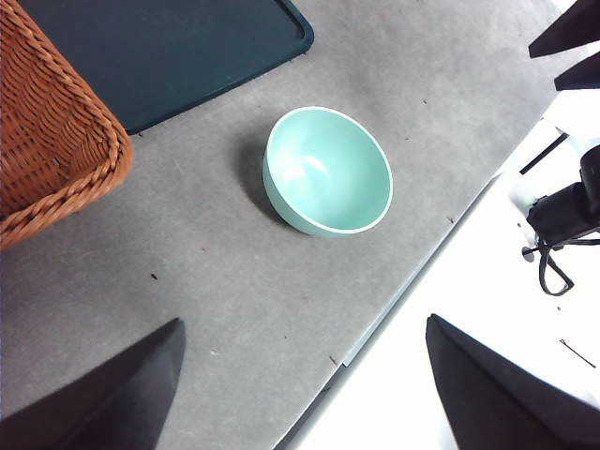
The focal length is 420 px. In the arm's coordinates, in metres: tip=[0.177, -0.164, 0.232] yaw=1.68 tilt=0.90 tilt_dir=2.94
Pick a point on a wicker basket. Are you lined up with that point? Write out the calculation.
Wicker basket: at (66, 150)
Where the gripper would land if it went straight down: (198, 401)
Offset right in the picture ~ -0.117 m
Offset up in the picture ~ 0.158 m
Picture right, in the arm's axes = (cos(yaw), sin(yaw)) = (cos(1.68), sin(1.68)) = (-0.109, 0.994)
Picture up, in the arm's axes = (-sin(yaw), cos(yaw)) = (-0.994, -0.109)
Move = offset right * picture right + offset up * picture up = -0.117 * (-0.109, 0.994) + 0.158 * (-0.994, -0.109) = (-0.144, -0.134) m
Goal = tip + move = (0.177, -0.164) + (-0.144, -0.134) = (0.033, -0.298) m
Distance to move = sqrt((-0.144)**2 + (-0.134)**2) = 0.197 m
Lined up (within 0.02 m)? 0.197 >= 0.02, so no
